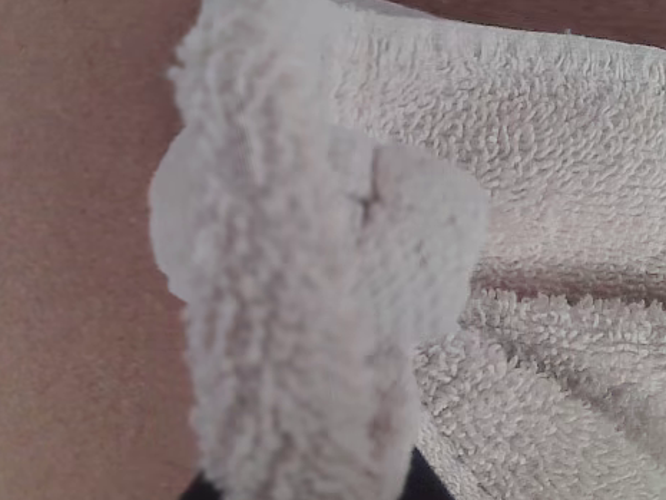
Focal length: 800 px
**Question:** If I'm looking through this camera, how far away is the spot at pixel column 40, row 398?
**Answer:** 319 millimetres

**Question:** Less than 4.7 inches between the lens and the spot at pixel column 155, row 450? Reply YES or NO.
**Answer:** NO

